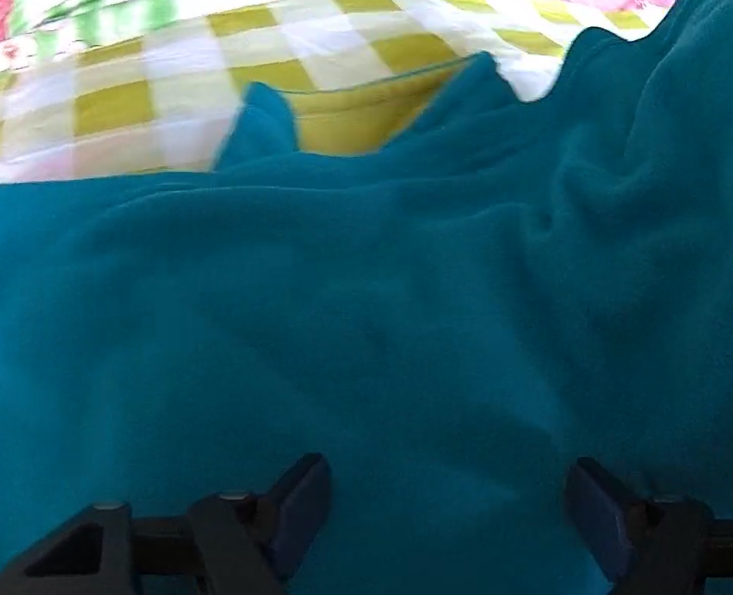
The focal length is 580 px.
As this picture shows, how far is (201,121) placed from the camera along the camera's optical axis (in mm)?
341

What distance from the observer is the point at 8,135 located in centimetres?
32.3

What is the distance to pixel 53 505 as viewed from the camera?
0.456ft

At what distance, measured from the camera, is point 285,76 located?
0.391 meters

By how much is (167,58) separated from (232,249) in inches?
11.58

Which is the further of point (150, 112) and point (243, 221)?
point (150, 112)

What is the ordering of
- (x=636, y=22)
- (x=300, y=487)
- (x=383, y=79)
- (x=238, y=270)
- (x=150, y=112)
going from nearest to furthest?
(x=300, y=487)
(x=238, y=270)
(x=150, y=112)
(x=383, y=79)
(x=636, y=22)

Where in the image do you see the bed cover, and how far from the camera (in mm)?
(130, 90), 362 mm

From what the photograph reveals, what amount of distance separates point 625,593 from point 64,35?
0.552m

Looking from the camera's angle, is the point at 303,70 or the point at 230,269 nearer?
the point at 230,269

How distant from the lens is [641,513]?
0.293 feet

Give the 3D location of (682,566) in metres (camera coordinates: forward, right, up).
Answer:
(0.067, 0.045, -0.039)

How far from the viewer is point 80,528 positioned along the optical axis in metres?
0.085

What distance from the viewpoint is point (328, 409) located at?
0.152 m

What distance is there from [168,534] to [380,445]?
0.067m

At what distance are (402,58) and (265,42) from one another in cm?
11.0

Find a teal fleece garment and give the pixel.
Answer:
(408, 300)

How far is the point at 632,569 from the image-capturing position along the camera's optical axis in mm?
69

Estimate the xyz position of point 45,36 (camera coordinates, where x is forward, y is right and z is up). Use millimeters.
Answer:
(423, -296, 235)
